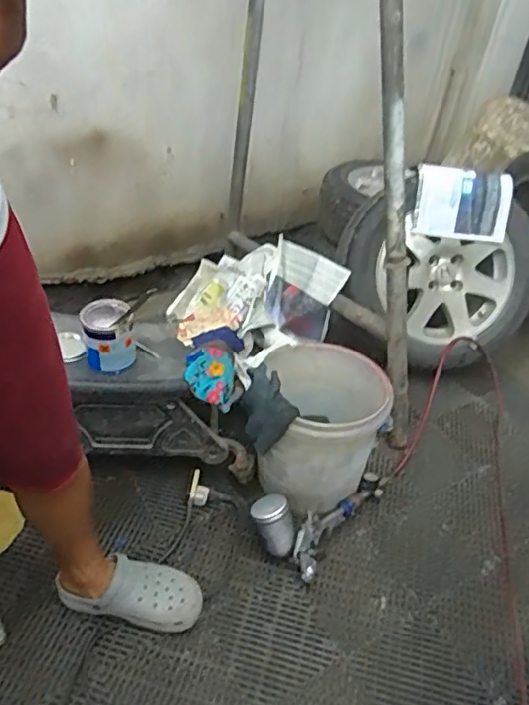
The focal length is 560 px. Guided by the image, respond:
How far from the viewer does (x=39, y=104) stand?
1612mm

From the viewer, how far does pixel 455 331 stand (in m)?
1.592

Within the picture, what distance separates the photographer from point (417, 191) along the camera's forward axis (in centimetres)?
152.5

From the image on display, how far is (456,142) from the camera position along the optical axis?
2194mm

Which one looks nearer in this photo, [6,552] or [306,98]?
[6,552]

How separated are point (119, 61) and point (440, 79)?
1.345 m

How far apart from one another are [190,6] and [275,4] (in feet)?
1.102

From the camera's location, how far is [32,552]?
117.3 centimetres

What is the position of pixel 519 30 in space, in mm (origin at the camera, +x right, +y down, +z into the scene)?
(957, -1211, 2089)

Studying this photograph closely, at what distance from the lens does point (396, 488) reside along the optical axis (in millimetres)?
1374

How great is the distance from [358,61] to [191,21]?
25.39 inches

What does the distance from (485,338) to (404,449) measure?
44.2 centimetres

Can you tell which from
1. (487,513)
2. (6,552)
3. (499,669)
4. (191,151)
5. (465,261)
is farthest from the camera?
(191,151)

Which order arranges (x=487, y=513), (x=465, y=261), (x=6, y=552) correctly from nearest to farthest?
(x=6, y=552)
(x=487, y=513)
(x=465, y=261)

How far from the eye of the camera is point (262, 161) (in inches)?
86.41

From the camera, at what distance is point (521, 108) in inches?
83.44

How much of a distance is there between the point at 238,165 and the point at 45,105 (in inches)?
25.73

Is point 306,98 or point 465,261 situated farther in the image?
point 306,98

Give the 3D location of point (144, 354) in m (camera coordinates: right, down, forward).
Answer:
(-0.258, 0.005, 1.198)

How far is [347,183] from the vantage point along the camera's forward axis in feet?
6.203

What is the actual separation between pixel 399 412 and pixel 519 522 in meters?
0.376

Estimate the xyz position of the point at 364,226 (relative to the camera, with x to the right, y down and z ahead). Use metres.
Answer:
(0.271, -0.341, 1.508)

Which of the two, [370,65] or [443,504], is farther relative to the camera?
[370,65]
